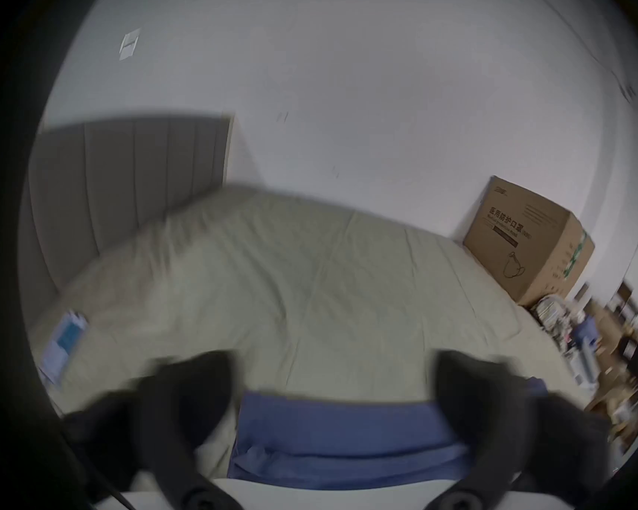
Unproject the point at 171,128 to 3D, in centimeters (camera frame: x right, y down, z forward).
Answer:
(-48.6, -40.6, 49.4)

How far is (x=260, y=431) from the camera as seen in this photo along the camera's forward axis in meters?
0.198

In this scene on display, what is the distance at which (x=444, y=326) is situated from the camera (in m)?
0.454

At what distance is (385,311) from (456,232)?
3.471ft

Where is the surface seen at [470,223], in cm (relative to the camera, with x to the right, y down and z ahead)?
(98.1, -20.4, 113.2)

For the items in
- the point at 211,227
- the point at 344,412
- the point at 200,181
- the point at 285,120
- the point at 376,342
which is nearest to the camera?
the point at 344,412

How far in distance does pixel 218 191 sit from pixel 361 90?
84.5 centimetres

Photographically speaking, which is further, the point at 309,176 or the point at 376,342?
the point at 309,176

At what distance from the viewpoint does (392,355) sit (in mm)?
357

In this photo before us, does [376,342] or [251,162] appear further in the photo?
[251,162]

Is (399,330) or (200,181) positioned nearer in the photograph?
(399,330)

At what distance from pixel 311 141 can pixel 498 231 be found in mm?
1121

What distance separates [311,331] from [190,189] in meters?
0.749

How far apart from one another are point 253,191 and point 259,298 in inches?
27.82

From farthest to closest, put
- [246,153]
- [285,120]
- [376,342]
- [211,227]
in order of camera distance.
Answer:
[246,153], [285,120], [211,227], [376,342]

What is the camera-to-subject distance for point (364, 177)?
104.9 cm

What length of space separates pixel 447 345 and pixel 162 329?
1.902 ft

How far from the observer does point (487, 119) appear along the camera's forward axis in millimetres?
775

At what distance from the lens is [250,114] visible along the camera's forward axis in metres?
0.897

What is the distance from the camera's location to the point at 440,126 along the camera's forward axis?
858 millimetres

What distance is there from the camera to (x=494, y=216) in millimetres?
917

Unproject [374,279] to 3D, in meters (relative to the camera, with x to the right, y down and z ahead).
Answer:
(0.151, 0.068, 0.562)

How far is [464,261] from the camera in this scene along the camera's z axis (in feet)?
2.895
